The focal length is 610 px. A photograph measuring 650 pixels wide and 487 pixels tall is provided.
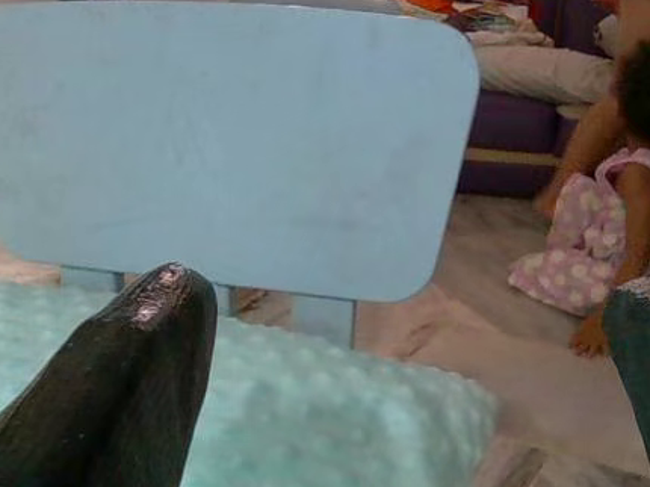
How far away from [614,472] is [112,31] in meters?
0.93

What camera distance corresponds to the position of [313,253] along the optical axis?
0.44 metres

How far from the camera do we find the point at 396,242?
425 millimetres

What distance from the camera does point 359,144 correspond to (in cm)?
41.9

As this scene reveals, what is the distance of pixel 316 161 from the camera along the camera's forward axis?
42.8 cm

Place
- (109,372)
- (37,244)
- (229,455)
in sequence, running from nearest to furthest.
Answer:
1. (109,372)
2. (229,455)
3. (37,244)

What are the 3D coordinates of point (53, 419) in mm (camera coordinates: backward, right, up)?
(-65, -28, -18)

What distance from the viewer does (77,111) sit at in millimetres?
462

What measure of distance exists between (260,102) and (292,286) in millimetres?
131

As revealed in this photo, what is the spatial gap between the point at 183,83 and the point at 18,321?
0.19 m

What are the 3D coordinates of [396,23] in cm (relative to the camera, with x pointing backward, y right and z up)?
(-40.0, 4.7, 14.3)

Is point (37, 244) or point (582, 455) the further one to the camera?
point (582, 455)

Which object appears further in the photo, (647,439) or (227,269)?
(227,269)

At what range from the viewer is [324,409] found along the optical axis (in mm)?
301

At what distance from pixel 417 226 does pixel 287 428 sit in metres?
0.18

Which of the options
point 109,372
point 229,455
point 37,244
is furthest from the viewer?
point 37,244

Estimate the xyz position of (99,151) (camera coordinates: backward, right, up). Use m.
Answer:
(-0.465, -0.165, 0.067)

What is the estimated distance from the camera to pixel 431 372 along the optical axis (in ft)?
1.16

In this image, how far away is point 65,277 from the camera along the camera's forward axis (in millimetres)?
496

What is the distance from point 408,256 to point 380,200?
0.142ft

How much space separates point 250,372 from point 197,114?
0.677ft

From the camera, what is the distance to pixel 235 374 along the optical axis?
315 millimetres

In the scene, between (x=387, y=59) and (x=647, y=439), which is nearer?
(x=647, y=439)
